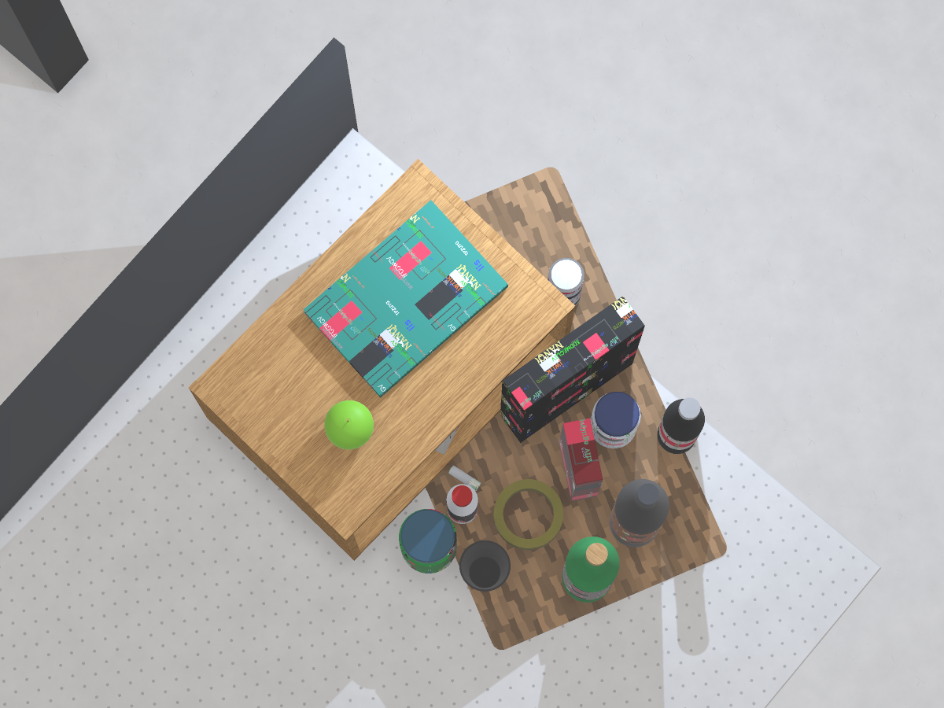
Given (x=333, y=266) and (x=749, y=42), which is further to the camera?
(x=749, y=42)

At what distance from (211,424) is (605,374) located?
1.978ft

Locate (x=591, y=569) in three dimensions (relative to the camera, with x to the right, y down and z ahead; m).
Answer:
(0.167, 0.301, 3.505)

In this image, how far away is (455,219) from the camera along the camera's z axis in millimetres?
3593

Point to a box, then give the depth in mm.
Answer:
(570, 369), 3516 mm

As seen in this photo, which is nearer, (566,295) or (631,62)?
(566,295)

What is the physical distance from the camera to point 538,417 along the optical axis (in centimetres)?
366.1

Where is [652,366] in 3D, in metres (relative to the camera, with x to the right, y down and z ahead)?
(0.326, 0.022, 4.515)

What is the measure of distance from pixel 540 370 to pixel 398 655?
51.6 centimetres

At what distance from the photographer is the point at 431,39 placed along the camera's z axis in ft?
15.209

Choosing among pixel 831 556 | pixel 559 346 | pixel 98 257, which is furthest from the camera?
pixel 98 257

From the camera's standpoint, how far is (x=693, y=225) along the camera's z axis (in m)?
4.566

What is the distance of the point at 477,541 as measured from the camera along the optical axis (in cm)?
366.4

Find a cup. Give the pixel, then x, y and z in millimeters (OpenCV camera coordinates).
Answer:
[484, 566], at (19, 317, 3745)

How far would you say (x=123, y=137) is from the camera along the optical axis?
4.599 meters

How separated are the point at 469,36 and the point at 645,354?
2.230 ft

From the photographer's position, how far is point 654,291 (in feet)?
14.902

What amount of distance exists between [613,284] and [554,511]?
2.927 ft

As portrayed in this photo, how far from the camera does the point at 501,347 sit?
3556 mm
